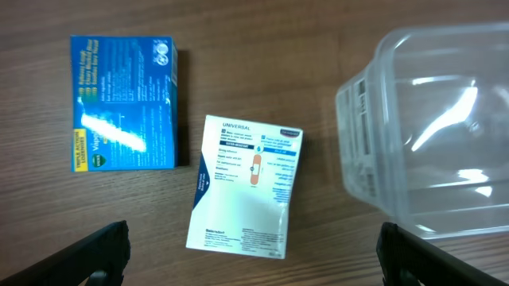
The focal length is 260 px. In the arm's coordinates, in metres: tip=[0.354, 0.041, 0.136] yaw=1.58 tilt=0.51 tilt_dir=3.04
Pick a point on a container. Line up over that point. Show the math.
Container: pixel (423, 104)
Where the gripper would land: (245, 194)
Error right in the image ~ 0.180 m
Error up in the image ~ 0.083 m
Image right, in the arm's axes = (cos(yaw), sin(yaw)) = (cos(1.58), sin(1.58)) = (-0.009, 1.000)
Image up, in the arm's axes = (-sin(yaw), cos(yaw)) = (-1.000, -0.009)
Move = error right * image right + error up * image up = 0.180 * (-0.009, 1.000) + 0.083 * (-1.000, -0.009) = (-0.085, 0.179) m
New position = tip + move = (0.354, 0.041) + (-0.085, 0.179) = (0.269, 0.220) m
Length of the move = sqrt((-0.085)**2 + 0.179**2) = 0.198 m
Already lined up (within 0.02 m)? 0.198 >= 0.02, so no
